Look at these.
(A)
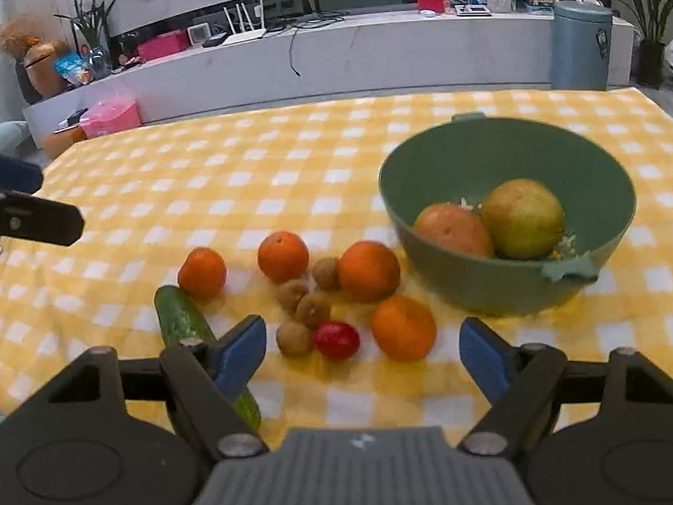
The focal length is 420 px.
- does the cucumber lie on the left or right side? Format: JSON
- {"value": "left"}
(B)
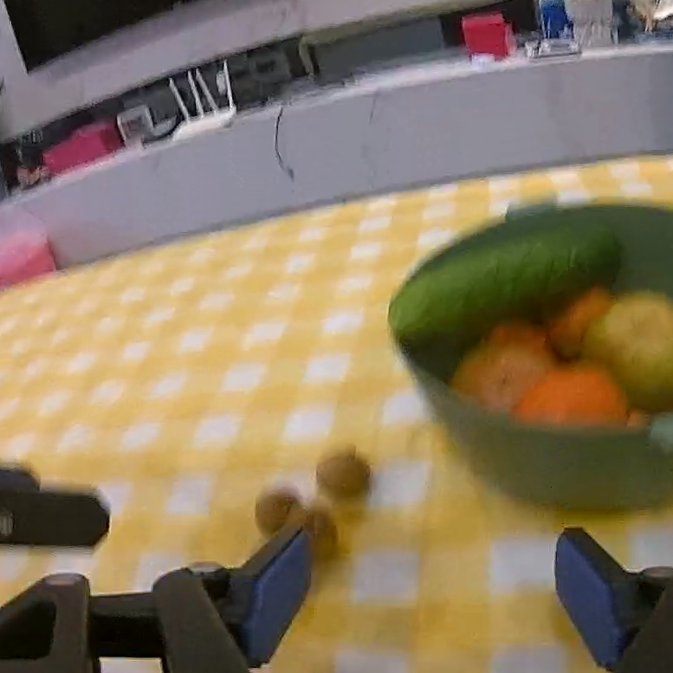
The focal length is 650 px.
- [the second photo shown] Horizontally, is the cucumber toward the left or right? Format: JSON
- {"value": "right"}
